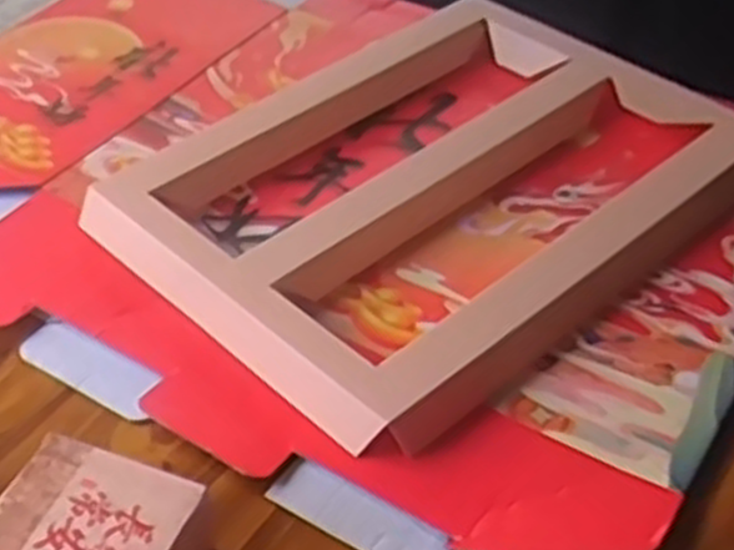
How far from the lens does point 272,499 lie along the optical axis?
499 millimetres

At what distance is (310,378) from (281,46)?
0.395 metres

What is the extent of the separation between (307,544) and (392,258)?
0.214 meters

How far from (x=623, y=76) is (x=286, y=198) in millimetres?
277

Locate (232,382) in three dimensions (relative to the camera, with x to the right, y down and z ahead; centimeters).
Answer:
(-7.7, 6.2, 55.2)

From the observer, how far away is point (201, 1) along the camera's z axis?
0.889 m

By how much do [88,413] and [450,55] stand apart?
18.09 inches

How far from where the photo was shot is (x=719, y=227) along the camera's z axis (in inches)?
27.23

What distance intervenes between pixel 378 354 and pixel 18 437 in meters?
0.212

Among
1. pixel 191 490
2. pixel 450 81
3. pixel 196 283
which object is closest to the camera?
pixel 191 490

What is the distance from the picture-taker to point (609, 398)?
0.561 m

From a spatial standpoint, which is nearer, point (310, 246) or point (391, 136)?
point (310, 246)

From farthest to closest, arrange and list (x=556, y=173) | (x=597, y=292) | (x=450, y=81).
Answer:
(x=450, y=81)
(x=556, y=173)
(x=597, y=292)

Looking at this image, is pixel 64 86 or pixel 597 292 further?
pixel 64 86

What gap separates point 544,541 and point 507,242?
0.783 ft

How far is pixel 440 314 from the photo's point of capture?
24.08 inches

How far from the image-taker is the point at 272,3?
0.896m

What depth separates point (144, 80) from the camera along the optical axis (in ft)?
2.572

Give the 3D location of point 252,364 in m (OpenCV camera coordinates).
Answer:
(-0.066, 0.052, 0.556)

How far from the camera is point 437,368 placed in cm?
54.7

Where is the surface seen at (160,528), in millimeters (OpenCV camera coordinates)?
(-92, 113, 421)

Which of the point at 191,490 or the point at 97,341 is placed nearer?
the point at 191,490

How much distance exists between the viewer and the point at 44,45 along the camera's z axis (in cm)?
80.7
